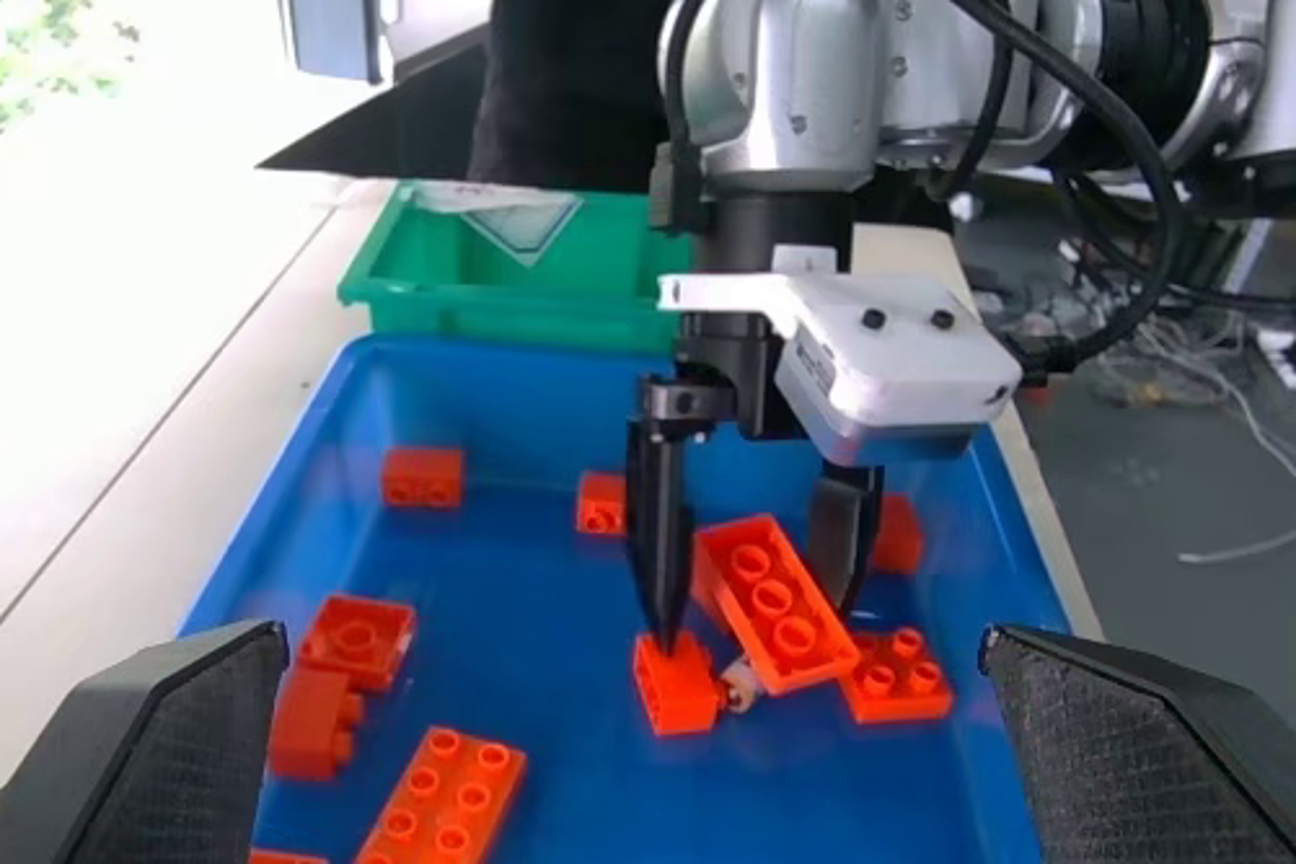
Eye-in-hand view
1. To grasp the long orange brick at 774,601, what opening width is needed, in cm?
3 centimeters
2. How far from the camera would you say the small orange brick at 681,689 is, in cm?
30 centimeters
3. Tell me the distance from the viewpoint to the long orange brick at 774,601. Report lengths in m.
0.31 meters
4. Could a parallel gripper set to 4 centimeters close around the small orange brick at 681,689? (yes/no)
yes
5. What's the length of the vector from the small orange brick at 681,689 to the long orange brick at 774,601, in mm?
42 millimeters
